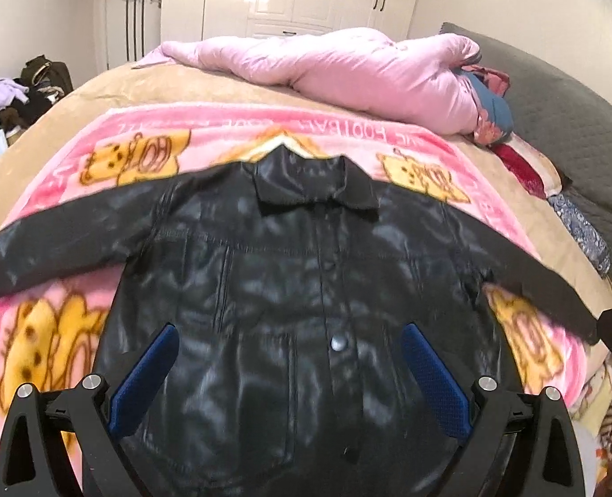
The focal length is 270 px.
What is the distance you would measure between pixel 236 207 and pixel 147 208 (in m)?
0.121

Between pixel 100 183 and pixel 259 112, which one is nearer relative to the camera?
pixel 100 183

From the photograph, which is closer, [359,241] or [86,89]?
[359,241]

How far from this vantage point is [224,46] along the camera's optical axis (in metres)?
0.861

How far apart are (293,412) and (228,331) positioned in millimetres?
98

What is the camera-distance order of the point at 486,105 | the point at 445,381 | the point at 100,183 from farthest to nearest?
1. the point at 486,105
2. the point at 100,183
3. the point at 445,381

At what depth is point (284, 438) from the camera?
7.26 inches

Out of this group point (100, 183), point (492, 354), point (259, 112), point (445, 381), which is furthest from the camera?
point (259, 112)

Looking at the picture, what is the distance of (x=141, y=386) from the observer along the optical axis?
0.235 feet

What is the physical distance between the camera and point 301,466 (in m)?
0.170

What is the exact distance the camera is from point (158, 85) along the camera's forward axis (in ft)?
2.612

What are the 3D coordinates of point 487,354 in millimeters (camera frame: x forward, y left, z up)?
(257, -218, -125)

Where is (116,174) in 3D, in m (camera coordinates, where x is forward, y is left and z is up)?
(0.387, 0.332, 0.133)

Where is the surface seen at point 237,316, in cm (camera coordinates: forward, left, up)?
(26.5, 6.9, -6.8)

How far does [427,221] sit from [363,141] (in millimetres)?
285

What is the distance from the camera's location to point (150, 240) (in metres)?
0.284

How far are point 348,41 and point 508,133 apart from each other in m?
0.781

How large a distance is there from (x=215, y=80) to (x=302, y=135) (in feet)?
2.030

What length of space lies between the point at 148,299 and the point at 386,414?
0.262m

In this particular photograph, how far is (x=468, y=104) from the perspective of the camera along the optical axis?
0.807 metres

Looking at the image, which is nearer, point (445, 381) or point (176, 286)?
point (445, 381)

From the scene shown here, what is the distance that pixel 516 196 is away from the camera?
68.0 cm

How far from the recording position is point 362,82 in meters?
0.721
